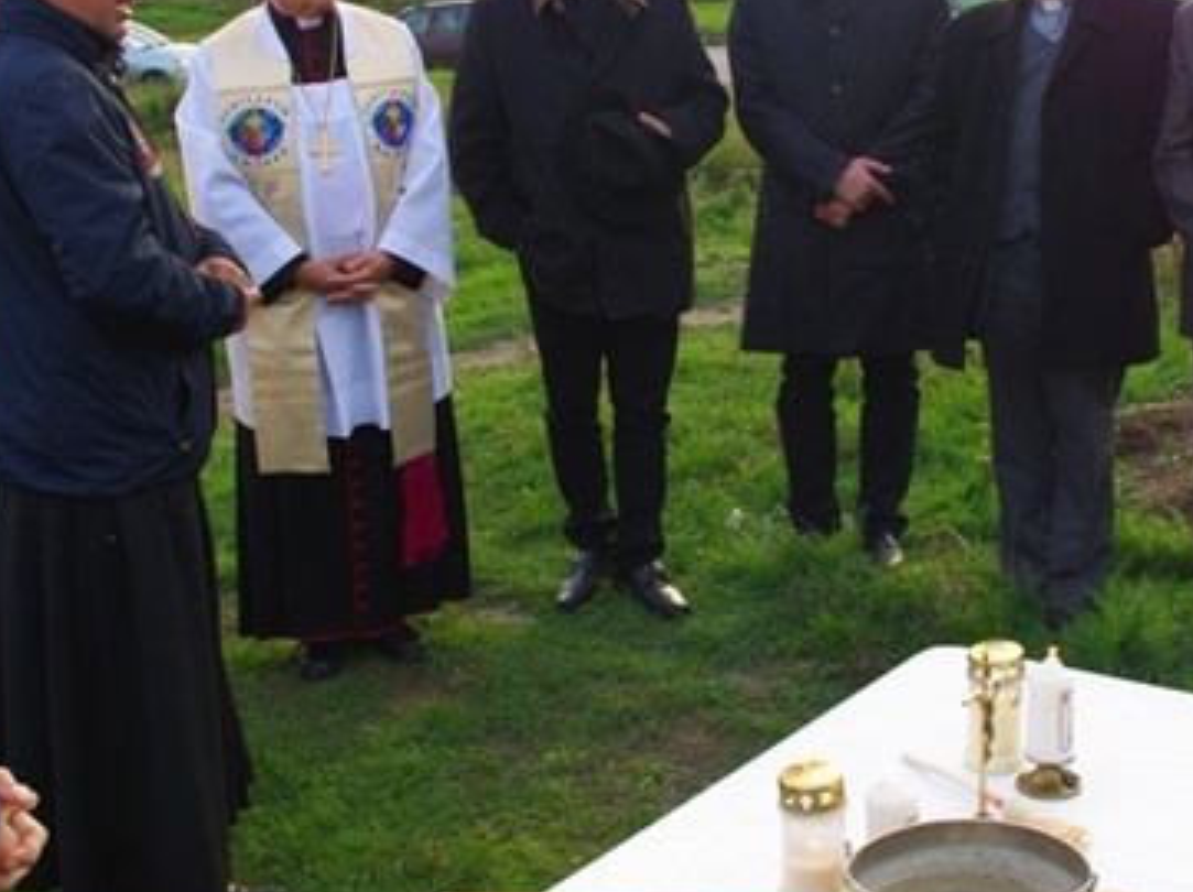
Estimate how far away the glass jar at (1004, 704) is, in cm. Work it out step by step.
Endpoints: (997, 638), (993, 776)
Real span ≈ 20.1 cm
Span in the image = sqrt((997 - 993)^2 + (776 - 638)^2) = 138 px
Focal length ≈ 1840 px
Distance = focal length * real span / span in the image = 1840 * 20.1 / 138 = 268.0 cm
